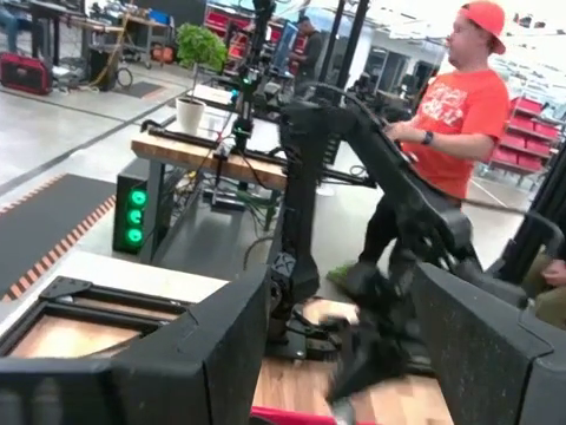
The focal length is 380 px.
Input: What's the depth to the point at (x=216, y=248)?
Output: 241 centimetres
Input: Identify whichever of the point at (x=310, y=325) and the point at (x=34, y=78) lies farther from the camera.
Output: the point at (x=34, y=78)
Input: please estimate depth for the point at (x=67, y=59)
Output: 524 centimetres
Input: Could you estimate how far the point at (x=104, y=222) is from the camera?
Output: 261 centimetres
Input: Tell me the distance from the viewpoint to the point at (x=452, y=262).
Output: 40 centimetres
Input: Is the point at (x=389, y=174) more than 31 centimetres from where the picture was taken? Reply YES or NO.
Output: YES
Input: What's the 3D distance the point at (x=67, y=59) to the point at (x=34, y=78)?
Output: 69 centimetres
